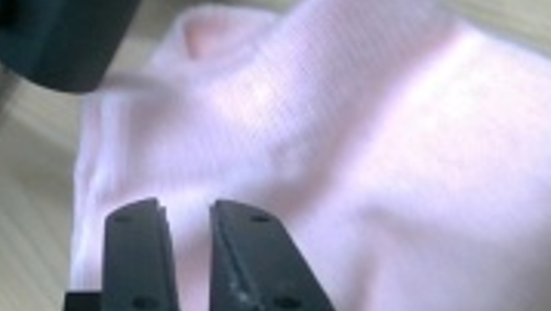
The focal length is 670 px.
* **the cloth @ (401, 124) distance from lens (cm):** 13.2
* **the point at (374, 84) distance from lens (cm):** 13.6
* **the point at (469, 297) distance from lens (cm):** 12.3
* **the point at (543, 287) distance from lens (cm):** 12.5
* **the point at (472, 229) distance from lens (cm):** 13.1
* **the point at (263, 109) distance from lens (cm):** 14.5
